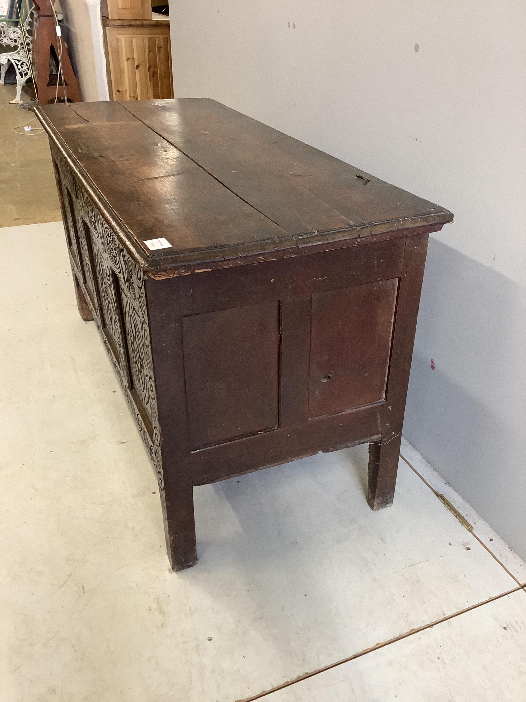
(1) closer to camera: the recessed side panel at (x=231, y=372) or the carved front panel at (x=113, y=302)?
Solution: The recessed side panel
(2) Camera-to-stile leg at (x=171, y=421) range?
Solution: ~1.85 metres
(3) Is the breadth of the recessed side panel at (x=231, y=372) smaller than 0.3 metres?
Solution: Yes
